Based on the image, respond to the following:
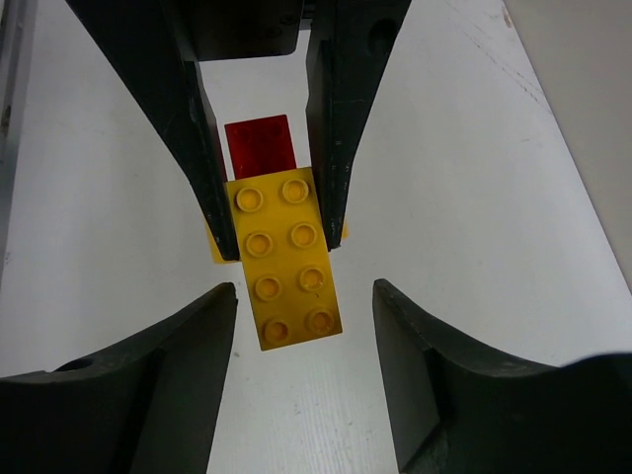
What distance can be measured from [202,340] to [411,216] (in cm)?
38.3

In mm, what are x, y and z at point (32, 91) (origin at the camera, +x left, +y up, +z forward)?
(321, 167, 433)

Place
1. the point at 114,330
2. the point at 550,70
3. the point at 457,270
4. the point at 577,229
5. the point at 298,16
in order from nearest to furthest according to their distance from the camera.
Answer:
the point at 298,16 < the point at 114,330 < the point at 457,270 < the point at 577,229 < the point at 550,70

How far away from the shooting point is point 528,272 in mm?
460

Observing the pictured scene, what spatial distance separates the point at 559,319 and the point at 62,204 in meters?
0.554

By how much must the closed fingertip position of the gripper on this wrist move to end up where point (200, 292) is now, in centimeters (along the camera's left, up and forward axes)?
(11.0, -3.3, 23.6)

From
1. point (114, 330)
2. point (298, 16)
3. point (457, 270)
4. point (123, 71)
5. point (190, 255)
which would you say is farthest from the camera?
point (457, 270)

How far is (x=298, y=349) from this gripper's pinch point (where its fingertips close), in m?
0.249

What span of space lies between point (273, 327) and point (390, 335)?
5.0 cm

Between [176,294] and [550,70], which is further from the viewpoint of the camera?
[550,70]

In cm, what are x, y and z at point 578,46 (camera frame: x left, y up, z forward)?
(-35.2, 26.1, 52.2)

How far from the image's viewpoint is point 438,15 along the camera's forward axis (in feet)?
1.983

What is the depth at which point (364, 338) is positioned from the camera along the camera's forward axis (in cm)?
39.7

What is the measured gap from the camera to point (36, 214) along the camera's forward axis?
0.385 meters

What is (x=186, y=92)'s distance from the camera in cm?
10.4

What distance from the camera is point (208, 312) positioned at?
11.4 cm

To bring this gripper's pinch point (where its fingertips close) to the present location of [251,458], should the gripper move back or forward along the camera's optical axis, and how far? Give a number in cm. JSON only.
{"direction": "forward", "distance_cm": 19.1}

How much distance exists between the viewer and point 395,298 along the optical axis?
0.121 meters

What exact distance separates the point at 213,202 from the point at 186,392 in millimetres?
61

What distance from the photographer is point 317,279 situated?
0.477 ft

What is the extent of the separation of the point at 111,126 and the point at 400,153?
0.341m

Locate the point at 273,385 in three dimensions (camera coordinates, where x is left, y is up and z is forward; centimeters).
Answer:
(4.2, -13.7, 36.5)

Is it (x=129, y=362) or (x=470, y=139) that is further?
(x=470, y=139)

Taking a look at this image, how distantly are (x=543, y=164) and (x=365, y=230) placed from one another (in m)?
0.282

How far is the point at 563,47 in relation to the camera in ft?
1.785

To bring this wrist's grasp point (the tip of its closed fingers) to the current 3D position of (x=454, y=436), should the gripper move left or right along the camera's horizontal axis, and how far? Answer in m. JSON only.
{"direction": "right", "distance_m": 0.027}

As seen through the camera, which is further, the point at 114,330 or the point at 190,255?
the point at 190,255
